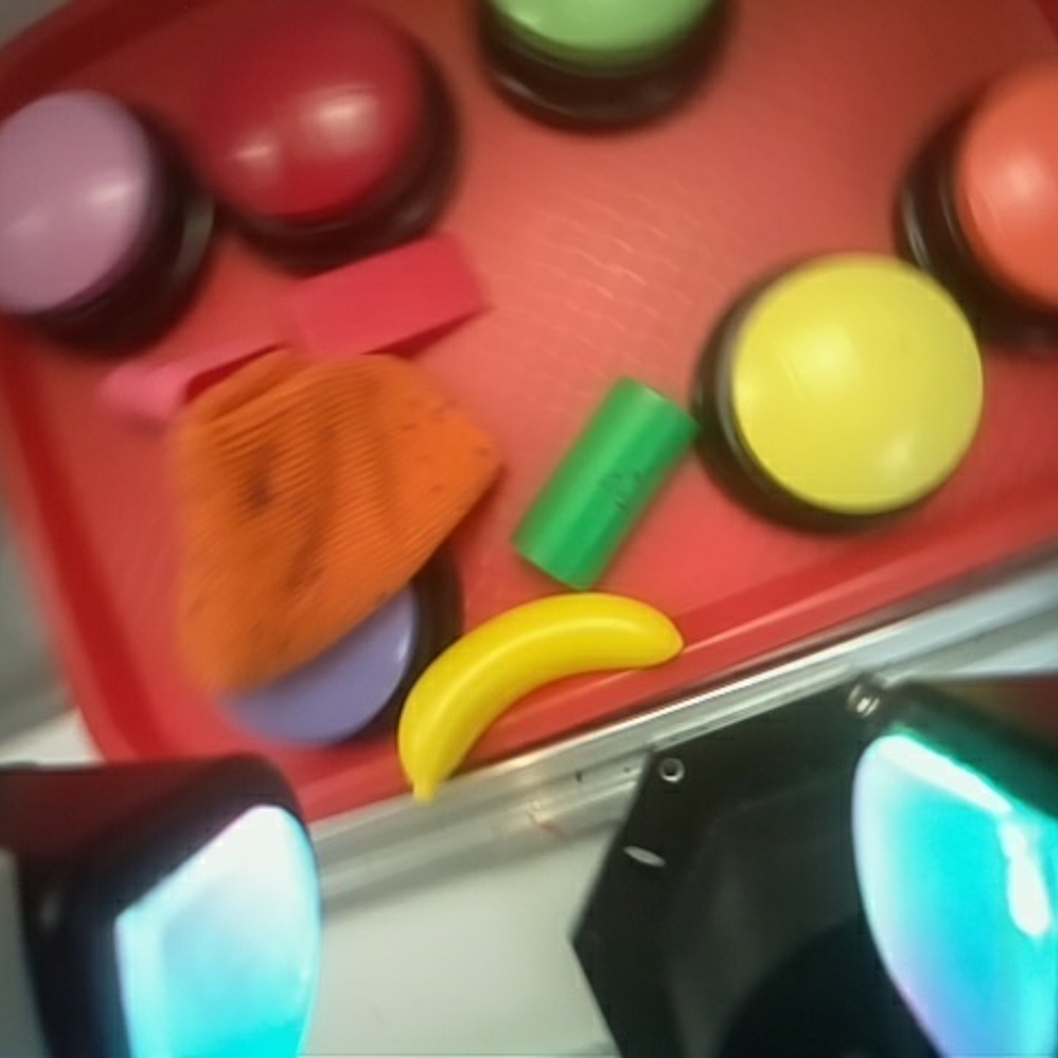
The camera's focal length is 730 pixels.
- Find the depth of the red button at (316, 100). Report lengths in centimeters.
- 20.5 centimetres.
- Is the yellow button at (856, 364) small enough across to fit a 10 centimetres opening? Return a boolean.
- True
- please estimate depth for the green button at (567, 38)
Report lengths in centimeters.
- 20.9 centimetres.
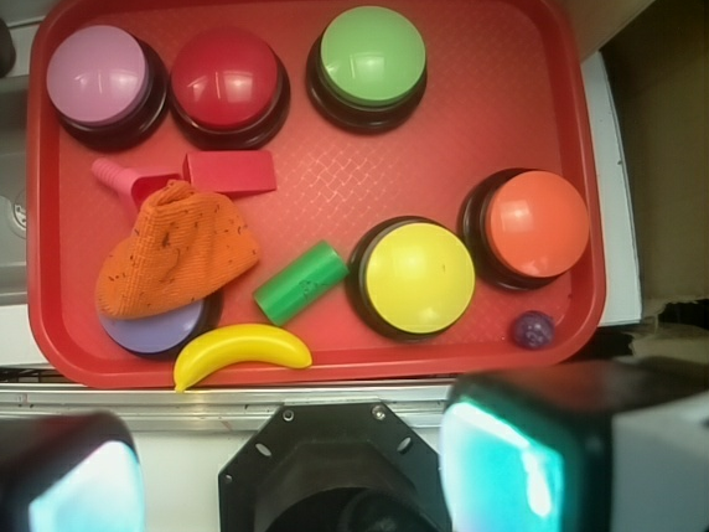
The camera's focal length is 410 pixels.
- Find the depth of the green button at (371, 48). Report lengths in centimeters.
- 26.4 centimetres.
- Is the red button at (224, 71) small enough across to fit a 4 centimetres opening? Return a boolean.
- False
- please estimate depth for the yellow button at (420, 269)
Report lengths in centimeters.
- 25.4 centimetres.
